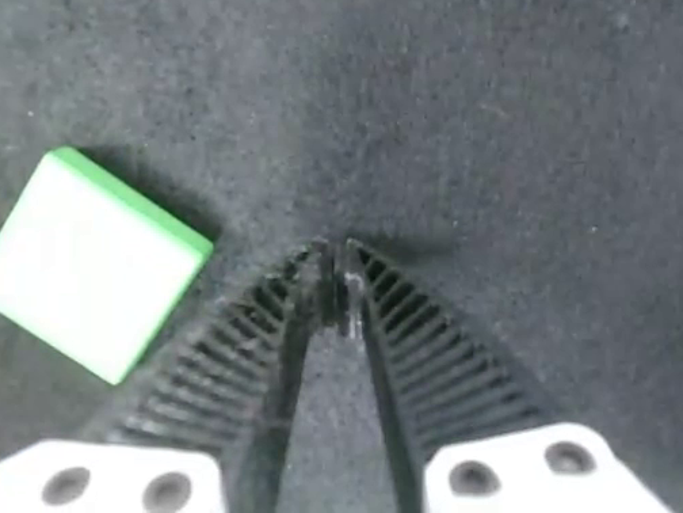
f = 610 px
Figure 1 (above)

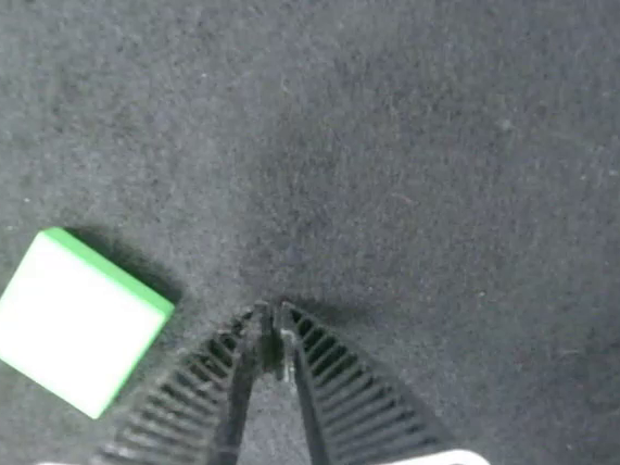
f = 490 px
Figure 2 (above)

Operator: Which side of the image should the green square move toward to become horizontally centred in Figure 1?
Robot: Right
